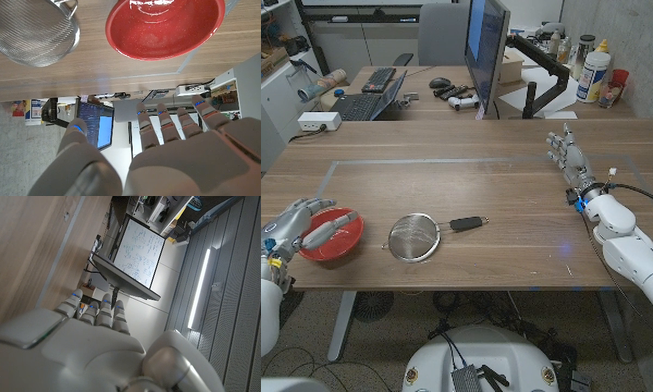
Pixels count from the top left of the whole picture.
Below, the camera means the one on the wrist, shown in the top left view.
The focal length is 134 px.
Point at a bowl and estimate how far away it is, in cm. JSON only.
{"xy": [165, 23], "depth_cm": 24.9}
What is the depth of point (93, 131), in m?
1.02
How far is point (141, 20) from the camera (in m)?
0.24
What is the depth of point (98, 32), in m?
0.27
